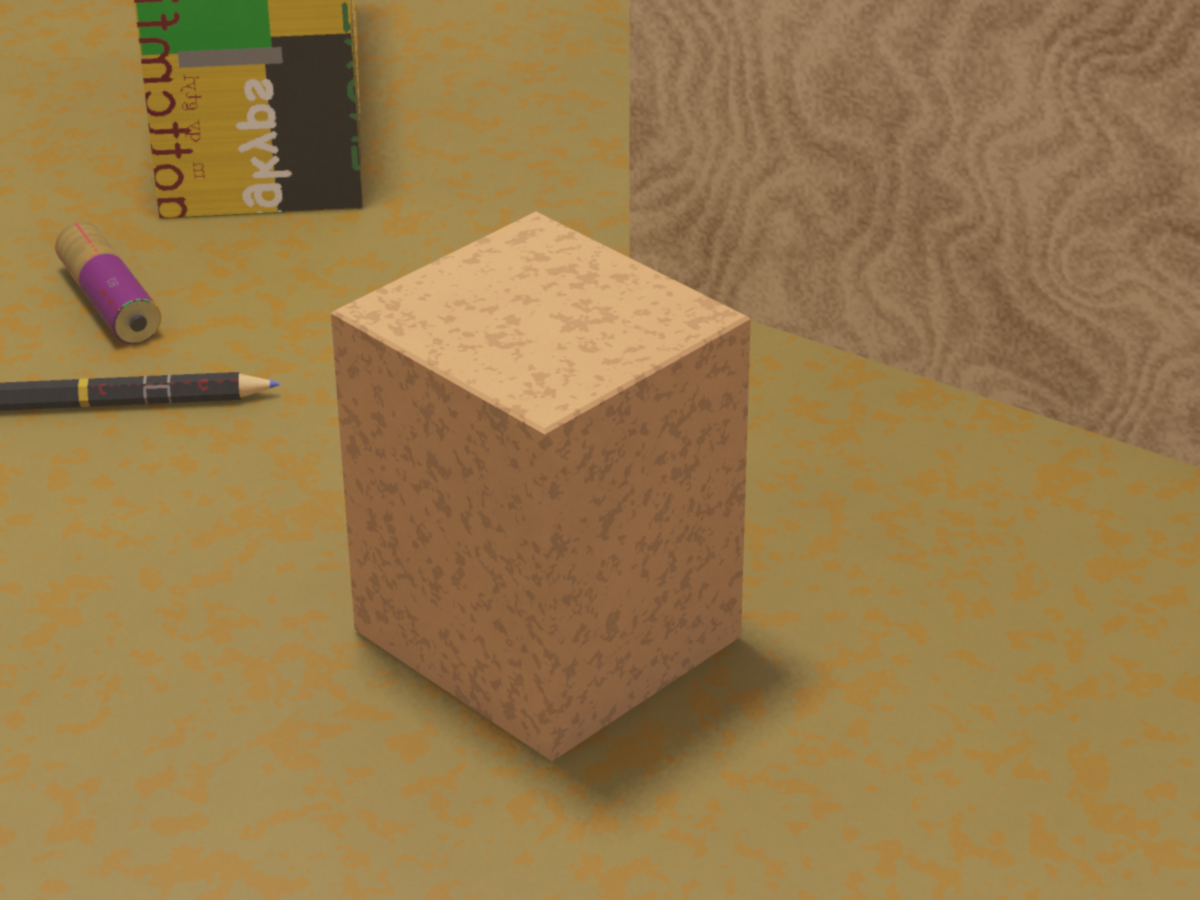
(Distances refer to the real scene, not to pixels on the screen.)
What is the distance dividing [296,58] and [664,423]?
0.820 ft

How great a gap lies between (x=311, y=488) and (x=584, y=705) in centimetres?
12.3

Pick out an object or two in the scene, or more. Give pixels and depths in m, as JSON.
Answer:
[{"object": "box", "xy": [544, 477], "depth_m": 0.553}]

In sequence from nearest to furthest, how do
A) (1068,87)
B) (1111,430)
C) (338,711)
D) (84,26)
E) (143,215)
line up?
(338,711)
(1068,87)
(1111,430)
(143,215)
(84,26)

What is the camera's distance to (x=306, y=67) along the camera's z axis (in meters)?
0.778

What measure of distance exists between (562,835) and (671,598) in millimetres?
62

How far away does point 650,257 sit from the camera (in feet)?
2.501

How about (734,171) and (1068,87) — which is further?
(734,171)

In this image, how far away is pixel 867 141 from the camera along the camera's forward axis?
2.296 feet

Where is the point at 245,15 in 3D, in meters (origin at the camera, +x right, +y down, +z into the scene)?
(-0.102, -0.125, 0.767)

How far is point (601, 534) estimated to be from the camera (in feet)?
1.888

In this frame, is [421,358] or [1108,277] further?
[1108,277]

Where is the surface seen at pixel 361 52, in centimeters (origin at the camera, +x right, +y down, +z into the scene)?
(-8.0, -13.4, 89.5)

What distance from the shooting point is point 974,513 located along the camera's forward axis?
0.675m

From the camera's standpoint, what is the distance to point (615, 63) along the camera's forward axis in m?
0.887

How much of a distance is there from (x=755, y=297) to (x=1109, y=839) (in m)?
0.224

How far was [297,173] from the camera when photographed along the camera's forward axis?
79.7cm

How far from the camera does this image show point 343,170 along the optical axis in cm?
79.8
